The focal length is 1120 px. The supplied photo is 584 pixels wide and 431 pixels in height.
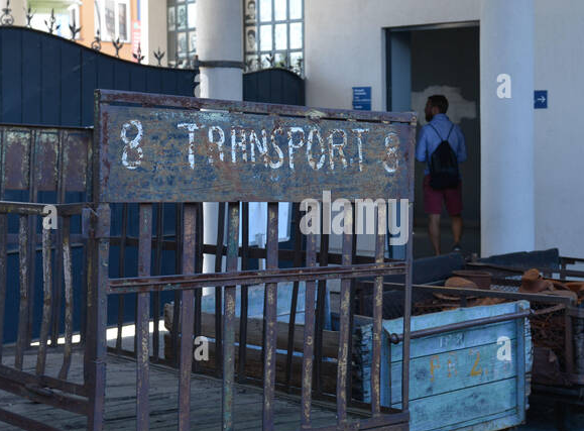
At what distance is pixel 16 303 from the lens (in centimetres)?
1042

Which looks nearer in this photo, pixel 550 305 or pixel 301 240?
pixel 301 240

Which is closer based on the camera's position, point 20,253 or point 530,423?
point 20,253

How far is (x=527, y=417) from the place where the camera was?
26.2ft

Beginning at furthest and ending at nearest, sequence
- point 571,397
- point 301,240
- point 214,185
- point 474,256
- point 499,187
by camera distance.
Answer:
point 499,187
point 474,256
point 571,397
point 301,240
point 214,185

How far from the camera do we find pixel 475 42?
15.2 m

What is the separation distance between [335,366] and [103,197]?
2257 millimetres

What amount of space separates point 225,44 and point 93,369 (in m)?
8.90

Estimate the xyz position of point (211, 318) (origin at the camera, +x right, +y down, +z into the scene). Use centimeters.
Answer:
(-47, 60, 649)

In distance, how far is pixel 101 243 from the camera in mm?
3902

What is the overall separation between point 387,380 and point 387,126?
4.67ft

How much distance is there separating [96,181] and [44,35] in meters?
7.11

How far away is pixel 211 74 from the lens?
12.5 m

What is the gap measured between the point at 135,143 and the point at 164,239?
266 centimetres

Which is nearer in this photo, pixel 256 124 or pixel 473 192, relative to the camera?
pixel 256 124

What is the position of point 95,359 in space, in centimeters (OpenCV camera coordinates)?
(-69, 51, 395)

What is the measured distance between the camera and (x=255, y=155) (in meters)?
4.45

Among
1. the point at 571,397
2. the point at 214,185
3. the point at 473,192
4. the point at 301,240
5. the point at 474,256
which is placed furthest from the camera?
the point at 473,192

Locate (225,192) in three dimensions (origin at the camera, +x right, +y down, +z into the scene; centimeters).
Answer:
(-26, -9, 434)

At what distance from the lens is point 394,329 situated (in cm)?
569

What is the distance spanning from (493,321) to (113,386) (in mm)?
2169

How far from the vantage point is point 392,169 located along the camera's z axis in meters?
4.98

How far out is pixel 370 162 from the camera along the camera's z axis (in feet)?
16.0
